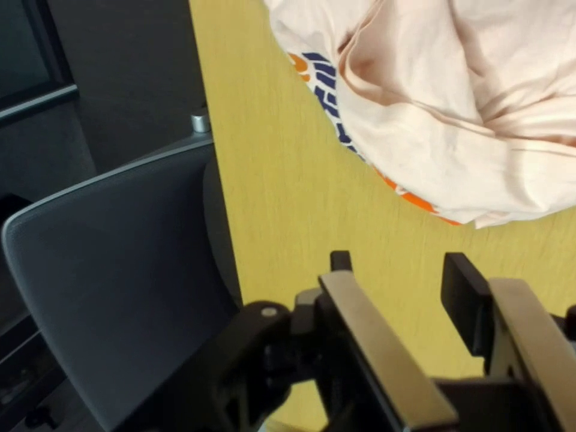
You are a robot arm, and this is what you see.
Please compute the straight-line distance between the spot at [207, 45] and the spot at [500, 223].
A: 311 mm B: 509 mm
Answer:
A
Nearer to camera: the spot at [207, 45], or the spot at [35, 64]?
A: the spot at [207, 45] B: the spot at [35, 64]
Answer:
A
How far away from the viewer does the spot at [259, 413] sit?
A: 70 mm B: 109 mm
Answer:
B
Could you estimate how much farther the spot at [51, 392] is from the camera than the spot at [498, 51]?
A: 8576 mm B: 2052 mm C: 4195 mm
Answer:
B
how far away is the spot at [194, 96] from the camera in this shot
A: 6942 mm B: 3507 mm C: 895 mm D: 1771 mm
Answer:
D
